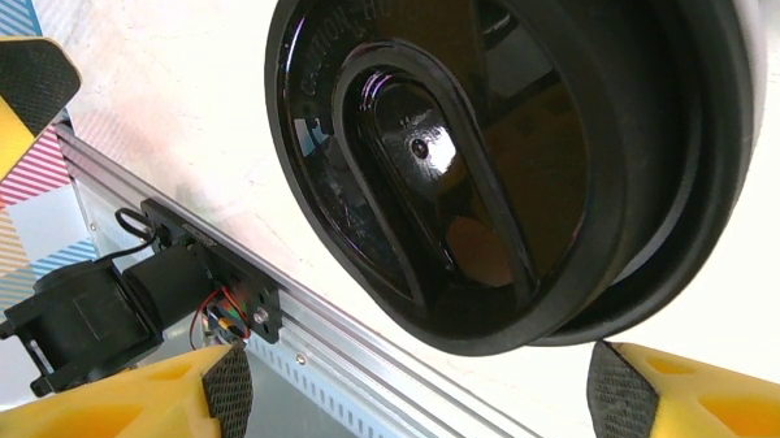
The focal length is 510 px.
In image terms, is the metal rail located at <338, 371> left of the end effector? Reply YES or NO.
YES.
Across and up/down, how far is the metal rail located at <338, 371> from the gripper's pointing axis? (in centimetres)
Left by 6 cm and down by 24 cm.
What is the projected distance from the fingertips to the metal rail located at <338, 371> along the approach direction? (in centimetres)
22 cm.
